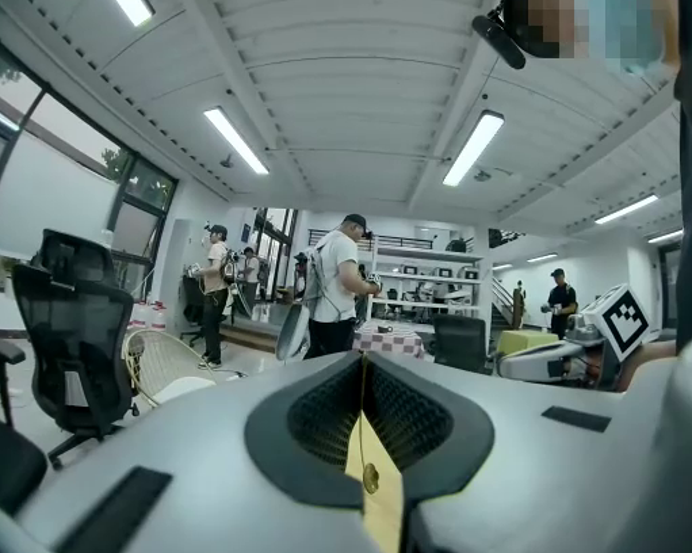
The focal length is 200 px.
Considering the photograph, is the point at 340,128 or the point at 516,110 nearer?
the point at 516,110

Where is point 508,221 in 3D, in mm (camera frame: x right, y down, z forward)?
(3592, -1145, 3609)

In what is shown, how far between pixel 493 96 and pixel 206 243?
180.07 inches

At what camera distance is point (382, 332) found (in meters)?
1.772

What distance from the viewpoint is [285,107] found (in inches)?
70.30

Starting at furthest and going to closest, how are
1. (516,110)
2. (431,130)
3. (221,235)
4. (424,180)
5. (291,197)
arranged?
(291,197), (424,180), (221,235), (431,130), (516,110)

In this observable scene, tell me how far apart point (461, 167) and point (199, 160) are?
416.2 centimetres

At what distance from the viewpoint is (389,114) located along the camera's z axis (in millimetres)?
1773

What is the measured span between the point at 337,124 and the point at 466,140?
146.5cm

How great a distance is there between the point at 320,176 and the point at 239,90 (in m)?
2.014

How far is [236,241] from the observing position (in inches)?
188.64

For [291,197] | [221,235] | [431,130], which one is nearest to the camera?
[431,130]

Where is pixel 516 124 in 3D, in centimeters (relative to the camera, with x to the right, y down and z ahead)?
(186.1, -162.9, 141.4)

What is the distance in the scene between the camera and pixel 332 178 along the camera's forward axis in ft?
10.760

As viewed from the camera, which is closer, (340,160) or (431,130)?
(431,130)

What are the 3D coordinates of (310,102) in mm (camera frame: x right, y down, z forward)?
(-406, -1836, 1704)

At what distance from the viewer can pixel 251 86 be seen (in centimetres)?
142.6

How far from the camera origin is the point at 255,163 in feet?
7.502

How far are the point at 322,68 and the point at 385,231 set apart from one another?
4.513m

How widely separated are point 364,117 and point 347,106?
0.241 meters

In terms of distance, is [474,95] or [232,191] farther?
[232,191]

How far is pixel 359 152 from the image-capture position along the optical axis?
251.1cm

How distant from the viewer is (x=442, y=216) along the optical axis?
150.96 inches
